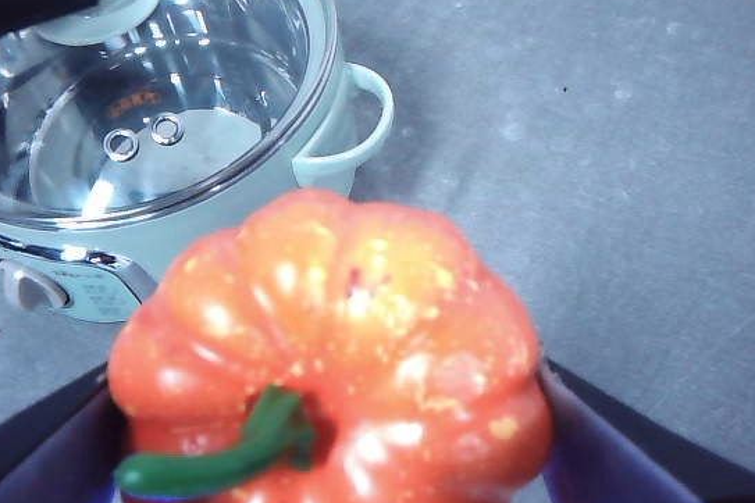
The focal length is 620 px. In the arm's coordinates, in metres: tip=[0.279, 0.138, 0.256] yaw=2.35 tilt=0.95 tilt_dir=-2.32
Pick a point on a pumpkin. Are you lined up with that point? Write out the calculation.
Pumpkin: pixel (335, 403)
Spot straight below the gripper: (331, 369)
Gap right in the image: about 0.002 m
Gap up in the image: about -0.017 m
Image right, in the arm's axes = (cos(yaw), sin(yaw)) = (cos(2.35), sin(2.35)) = (-0.703, 0.711)
Image up, in the arm's axes = (-sin(yaw), cos(yaw)) = (-0.711, -0.703)
Move = gap right * image right + gap up * image up = 0.002 * (-0.703, 0.711) + (-0.017) * (-0.711, -0.703) = (0.011, 0.013) m
Goal = tip + move = (0.279, 0.138) + (0.011, 0.013) = (0.290, 0.151) m
Distance to move = sqrt(0.011^2 + 0.013^2) = 0.017 m
Lined up (within 0.02 m)? 0.017 < 0.02, so yes
